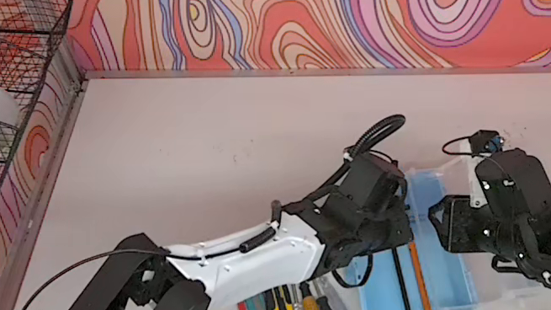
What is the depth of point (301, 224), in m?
0.65
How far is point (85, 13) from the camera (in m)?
1.16
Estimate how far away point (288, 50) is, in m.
1.24
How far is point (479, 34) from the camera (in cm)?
122.6
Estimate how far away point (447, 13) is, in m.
1.18
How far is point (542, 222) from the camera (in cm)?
62.5
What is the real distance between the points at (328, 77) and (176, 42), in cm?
31.1
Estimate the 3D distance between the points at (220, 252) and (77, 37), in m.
0.83
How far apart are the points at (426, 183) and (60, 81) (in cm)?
76.7
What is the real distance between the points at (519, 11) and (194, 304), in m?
0.92
